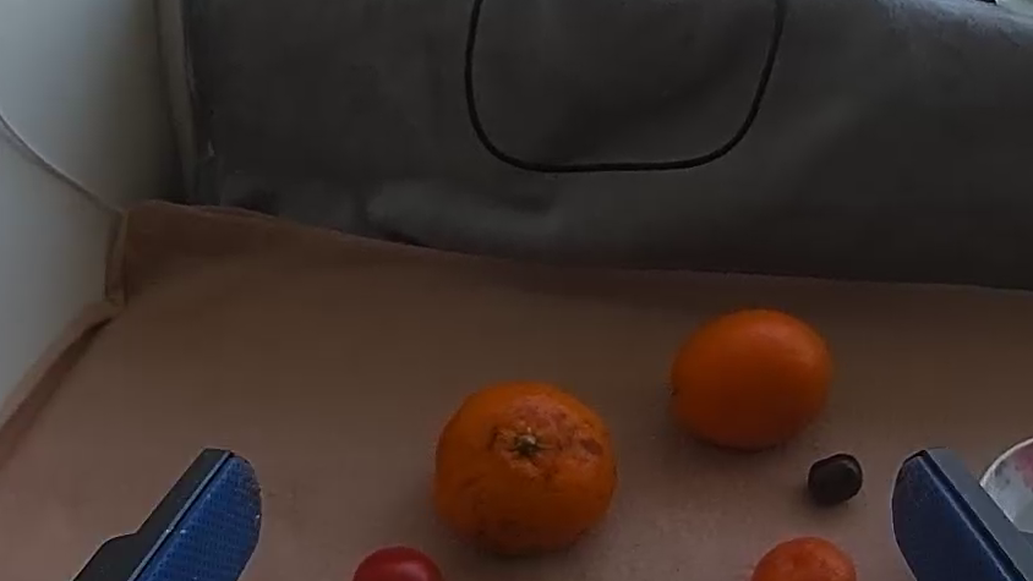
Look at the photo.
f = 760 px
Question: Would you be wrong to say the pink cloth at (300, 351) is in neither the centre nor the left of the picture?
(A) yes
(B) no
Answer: A

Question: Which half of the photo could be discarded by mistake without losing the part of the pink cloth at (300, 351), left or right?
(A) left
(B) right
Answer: B

